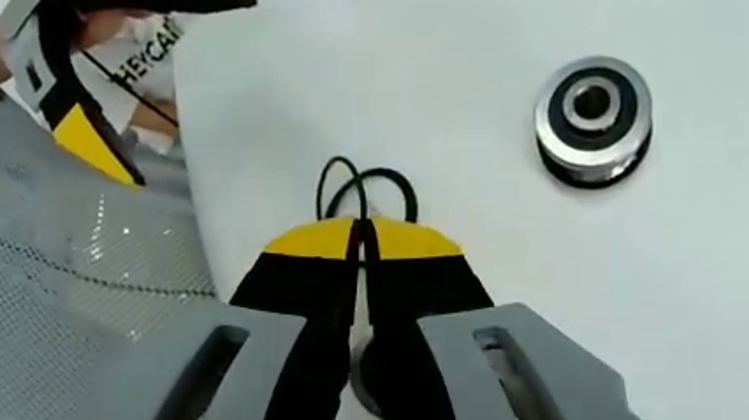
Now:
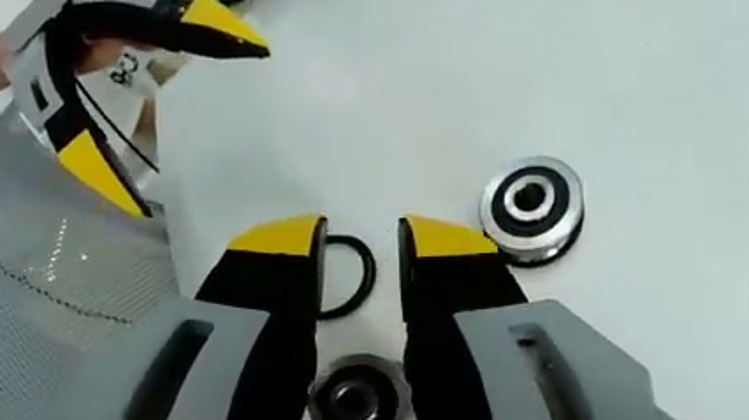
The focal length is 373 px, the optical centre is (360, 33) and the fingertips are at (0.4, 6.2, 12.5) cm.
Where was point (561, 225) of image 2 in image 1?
[629, 138]
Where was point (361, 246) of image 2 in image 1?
[400, 179]
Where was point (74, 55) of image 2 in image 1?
[72, 32]
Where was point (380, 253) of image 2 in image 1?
[421, 186]
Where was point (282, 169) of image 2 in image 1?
[291, 111]
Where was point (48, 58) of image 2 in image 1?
[41, 40]
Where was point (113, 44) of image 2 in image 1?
[109, 16]
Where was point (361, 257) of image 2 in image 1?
[401, 190]
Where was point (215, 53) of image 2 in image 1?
[204, 8]
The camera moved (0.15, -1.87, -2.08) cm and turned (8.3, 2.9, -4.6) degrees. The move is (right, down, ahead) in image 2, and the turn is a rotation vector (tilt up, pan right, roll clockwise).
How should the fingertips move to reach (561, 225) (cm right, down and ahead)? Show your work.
Same point in image 1: (629, 138)
Lens distortion: too large to triangulate
Depth by eye ~ 10.7 cm
Right of the camera ~ 7.2 cm
Down from the camera ~ 6.9 cm
Offset = (right, down, depth) - fingertips = (7.2, 6.9, 10.7) - (0.4, 6.2, 12.5) = (6.8, 0.7, -1.8) cm
Is that point where the fingertips would close? no
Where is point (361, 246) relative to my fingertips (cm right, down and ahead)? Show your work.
Same point in image 1: (400, 179)
Lens distortion: too large to triangulate
Depth by eye ~ 15.5 cm
Right of the camera ~ 0.0 cm
Down from the camera ~ 10.0 cm
Offset = (right, down, depth) - fingertips = (0.0, 10.0, 15.5) - (0.4, 6.2, 12.5) = (-0.4, 3.8, 3.0) cm
Is that point where the fingertips would close? no
